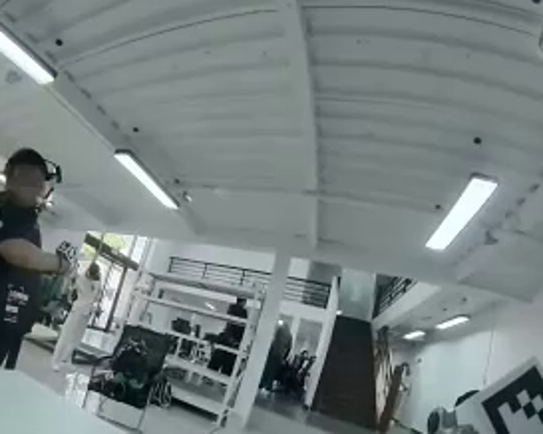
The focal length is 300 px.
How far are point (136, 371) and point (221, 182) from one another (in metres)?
2.450

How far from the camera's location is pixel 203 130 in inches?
115.54

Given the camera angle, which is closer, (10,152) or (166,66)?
(166,66)

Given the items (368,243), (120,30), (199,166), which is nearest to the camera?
(120,30)

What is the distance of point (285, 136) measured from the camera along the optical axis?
289.3cm

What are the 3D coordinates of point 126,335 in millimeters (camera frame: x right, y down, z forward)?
(-1184, 979, 2183)

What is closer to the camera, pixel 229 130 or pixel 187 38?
pixel 187 38

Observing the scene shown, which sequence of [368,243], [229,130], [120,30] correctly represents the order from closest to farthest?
[120,30] → [229,130] → [368,243]

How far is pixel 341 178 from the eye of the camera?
3.316 metres

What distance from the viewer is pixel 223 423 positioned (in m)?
3.352

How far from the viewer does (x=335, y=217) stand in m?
4.115

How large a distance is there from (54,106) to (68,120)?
23.3 centimetres

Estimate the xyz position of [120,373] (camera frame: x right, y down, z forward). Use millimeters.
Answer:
(-1083, 1162, 1840)

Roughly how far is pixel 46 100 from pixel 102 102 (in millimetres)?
630

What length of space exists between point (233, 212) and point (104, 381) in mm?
3042

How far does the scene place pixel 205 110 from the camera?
2.690 m

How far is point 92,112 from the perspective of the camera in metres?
2.573

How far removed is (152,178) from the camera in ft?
10.135

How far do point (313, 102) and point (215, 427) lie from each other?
136.70 inches

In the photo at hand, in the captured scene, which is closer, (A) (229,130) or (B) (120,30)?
(B) (120,30)

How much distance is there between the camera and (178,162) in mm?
3475

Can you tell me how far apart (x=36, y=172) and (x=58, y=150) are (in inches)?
108.32

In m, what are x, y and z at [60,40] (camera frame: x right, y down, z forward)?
(-1.464, -1.519, 1.941)
